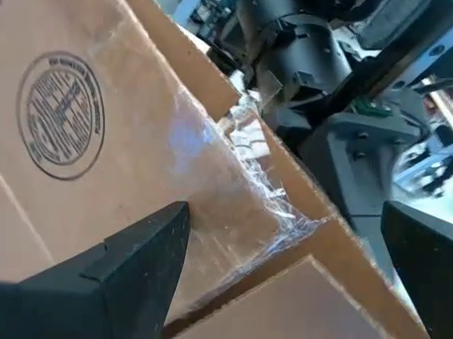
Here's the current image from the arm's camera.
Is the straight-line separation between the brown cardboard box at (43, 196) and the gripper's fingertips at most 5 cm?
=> Nope
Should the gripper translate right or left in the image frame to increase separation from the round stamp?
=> Right
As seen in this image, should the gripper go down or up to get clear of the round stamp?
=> Down
